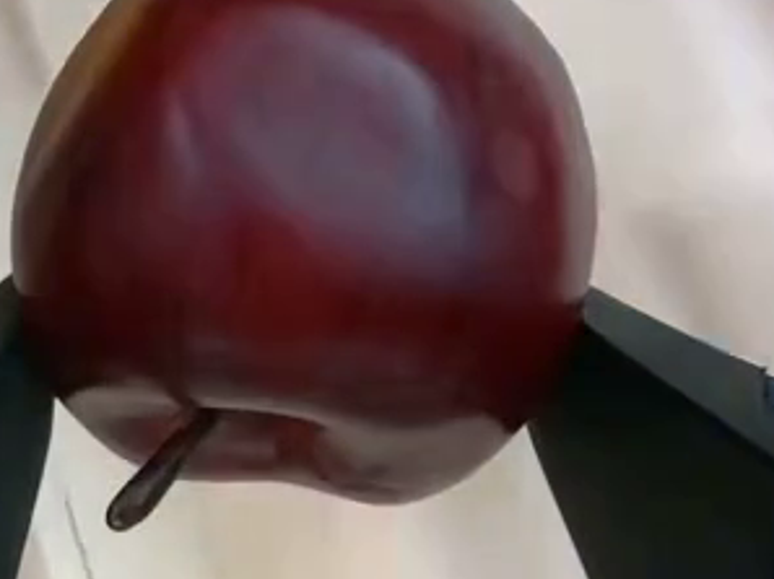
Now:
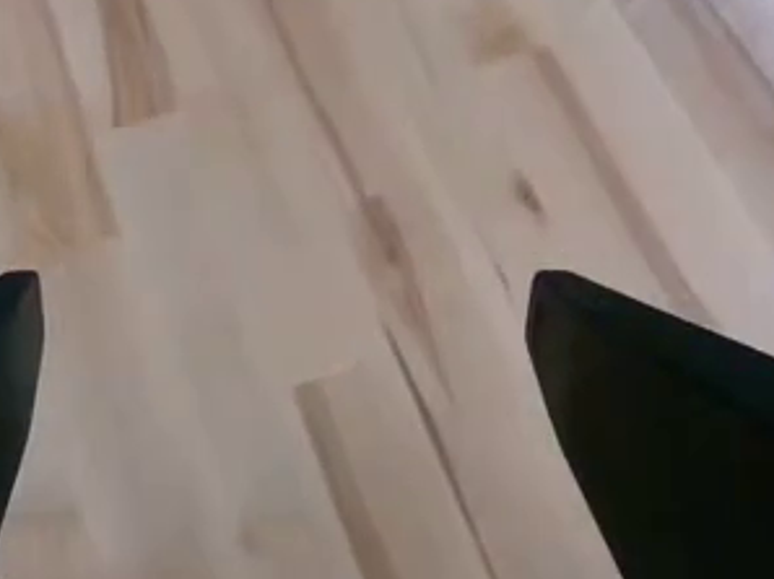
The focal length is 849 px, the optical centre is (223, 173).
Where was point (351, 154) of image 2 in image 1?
out of view
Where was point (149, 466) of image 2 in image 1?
hidden
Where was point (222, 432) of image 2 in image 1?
hidden
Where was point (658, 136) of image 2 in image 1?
out of view
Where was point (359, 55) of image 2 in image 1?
out of view
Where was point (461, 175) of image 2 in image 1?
out of view
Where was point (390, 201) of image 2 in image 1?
out of view
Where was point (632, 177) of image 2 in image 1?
out of view
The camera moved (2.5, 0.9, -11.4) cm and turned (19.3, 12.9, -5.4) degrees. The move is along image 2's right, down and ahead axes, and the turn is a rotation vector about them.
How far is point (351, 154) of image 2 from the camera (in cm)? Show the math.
Same point in image 1: out of view, so can't triangulate
Depth by eye ≈ 37.0 cm
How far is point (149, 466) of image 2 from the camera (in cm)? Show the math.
Same point in image 1: hidden, so can't triangulate
Depth by eye ≈ 30.9 cm
